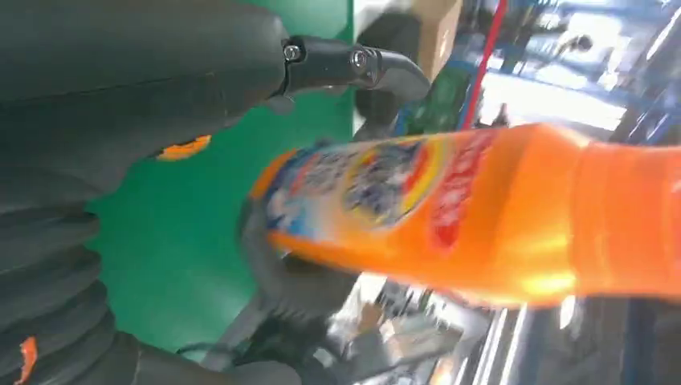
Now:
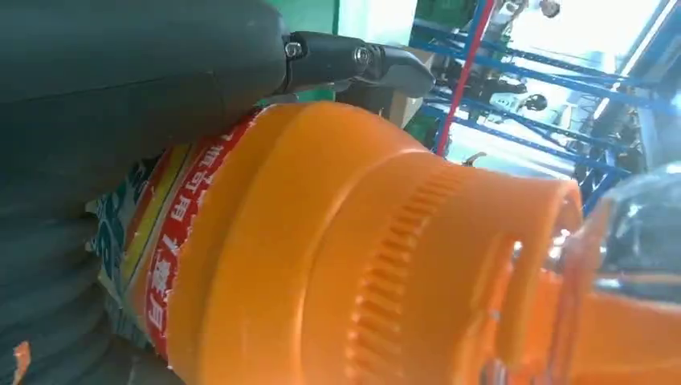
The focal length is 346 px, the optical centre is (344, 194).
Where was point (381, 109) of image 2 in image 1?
hidden
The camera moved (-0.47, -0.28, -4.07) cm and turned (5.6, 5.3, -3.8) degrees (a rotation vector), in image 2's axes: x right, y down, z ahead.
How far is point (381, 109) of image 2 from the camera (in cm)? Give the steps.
Same point in image 1: hidden, so can't triangulate
Depth by eye ≈ 99.1 cm
